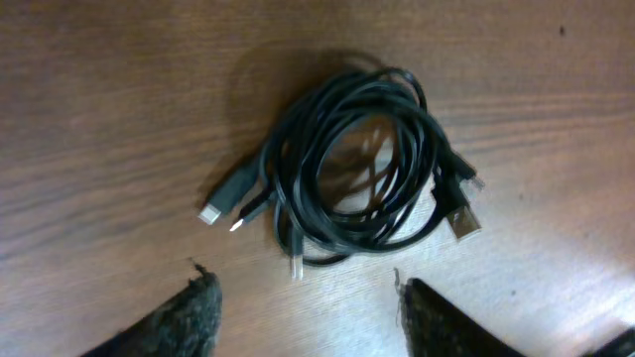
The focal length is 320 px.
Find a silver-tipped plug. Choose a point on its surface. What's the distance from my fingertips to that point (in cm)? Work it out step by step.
Where the fingertips would meet: pixel (315, 292), depth ≈ 9.5 cm
Silver-tipped plug: pixel (461, 220), depth ≈ 15.2 cm
Ahead = object depth − fingertip depth = 15.2 − 9.5 = 5.7 cm
Right of the fingertips ≈ 6.9 cm
Down from the fingertips ≈ -1.4 cm
Distance = √(ahead² + right² + down²) = √(5.7² + 6.9² + (-1.4)²) = 9.1 cm
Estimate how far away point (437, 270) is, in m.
0.236
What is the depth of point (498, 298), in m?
0.284
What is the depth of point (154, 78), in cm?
12.8
